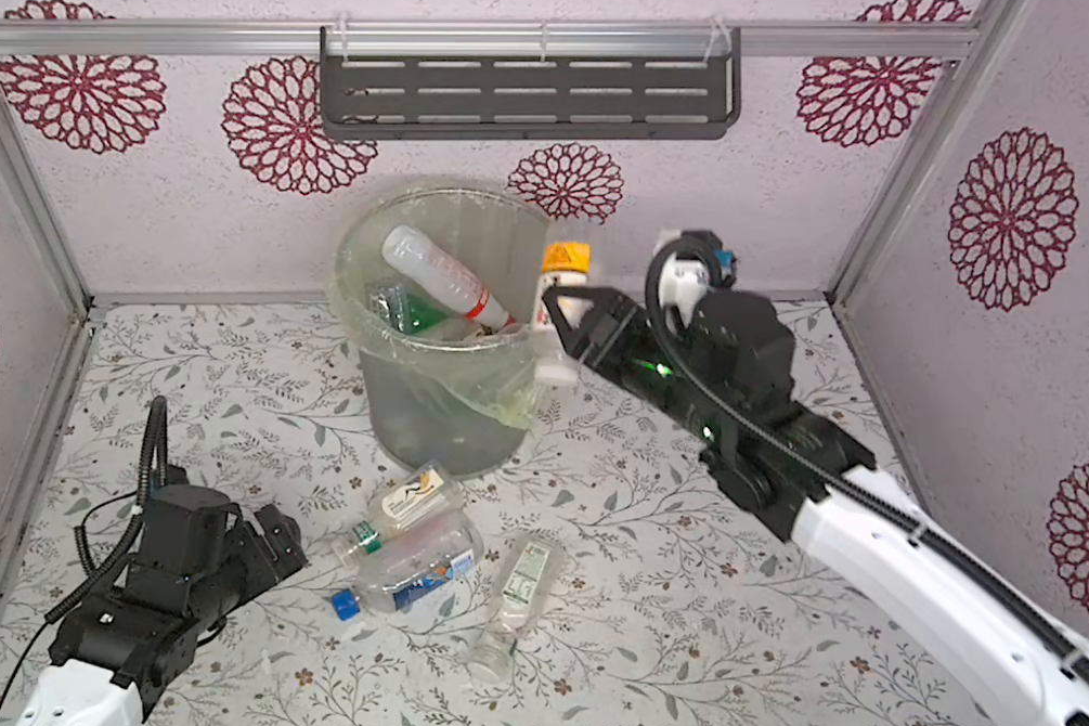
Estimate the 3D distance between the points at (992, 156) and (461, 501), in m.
0.760
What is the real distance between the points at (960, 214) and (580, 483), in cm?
59.1
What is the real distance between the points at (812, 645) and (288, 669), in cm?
57.9
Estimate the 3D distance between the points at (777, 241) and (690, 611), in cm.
60.6
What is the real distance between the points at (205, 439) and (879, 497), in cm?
81.4
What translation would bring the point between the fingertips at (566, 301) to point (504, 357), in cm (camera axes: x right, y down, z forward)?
-5.1, 5.0, 6.1
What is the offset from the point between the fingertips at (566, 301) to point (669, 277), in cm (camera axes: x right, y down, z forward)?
7.1, -1.2, -8.0
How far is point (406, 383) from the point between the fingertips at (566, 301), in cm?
23.3
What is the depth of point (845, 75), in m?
1.011
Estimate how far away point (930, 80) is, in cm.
101.4
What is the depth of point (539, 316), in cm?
72.6
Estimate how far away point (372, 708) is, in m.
0.855
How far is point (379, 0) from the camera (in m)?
0.928
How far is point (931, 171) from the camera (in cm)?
107.1
